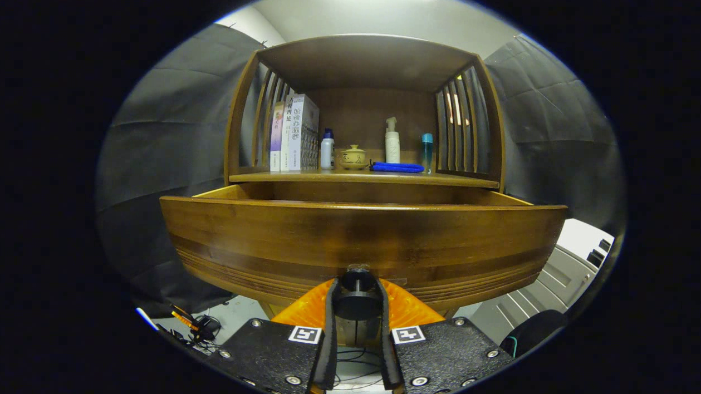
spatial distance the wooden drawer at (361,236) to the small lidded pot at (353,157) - 40.6 centimetres
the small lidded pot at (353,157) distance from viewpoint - 50.8 centimetres
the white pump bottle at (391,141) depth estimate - 52.4 centimetres
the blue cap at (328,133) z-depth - 50.4 centimetres
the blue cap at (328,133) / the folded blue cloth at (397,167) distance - 22.9 centimetres
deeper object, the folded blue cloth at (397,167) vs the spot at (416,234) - The folded blue cloth at (397,167)
